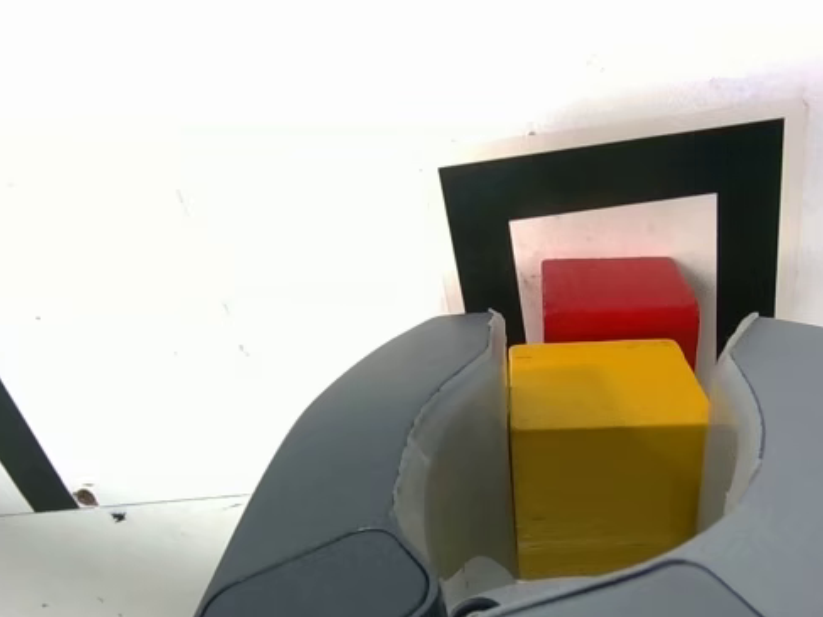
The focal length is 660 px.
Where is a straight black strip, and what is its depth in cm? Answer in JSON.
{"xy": [2, 426], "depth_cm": 24.5}
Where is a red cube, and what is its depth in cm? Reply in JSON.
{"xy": [622, 303], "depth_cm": 17.1}
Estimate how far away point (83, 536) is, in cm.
27.1
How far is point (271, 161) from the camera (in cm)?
19.3
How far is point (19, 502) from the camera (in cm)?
26.3
